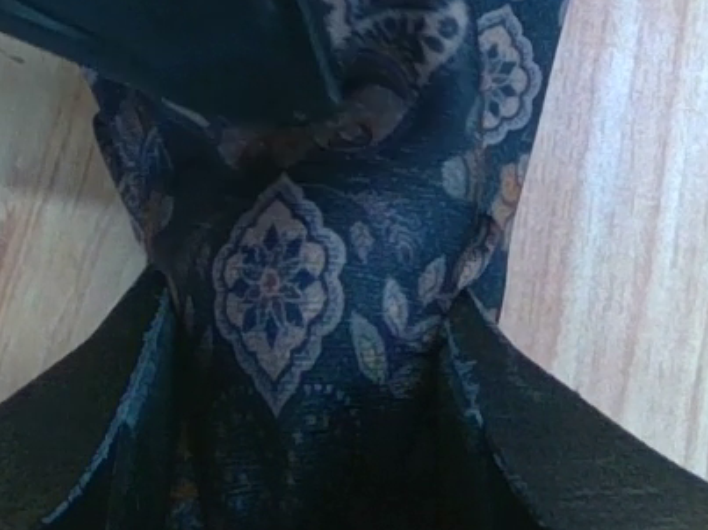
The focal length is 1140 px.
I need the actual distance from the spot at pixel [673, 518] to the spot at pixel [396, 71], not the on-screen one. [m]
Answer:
0.065 m.
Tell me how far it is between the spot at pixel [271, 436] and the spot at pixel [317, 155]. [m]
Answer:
0.031 m.
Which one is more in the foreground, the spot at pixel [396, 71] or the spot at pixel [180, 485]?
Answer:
The spot at pixel [180, 485].
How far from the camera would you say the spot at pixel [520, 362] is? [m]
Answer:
0.111 m.
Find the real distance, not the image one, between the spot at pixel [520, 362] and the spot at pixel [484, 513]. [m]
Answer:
0.036 m.
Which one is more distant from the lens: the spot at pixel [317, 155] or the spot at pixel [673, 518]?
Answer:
The spot at pixel [317, 155].
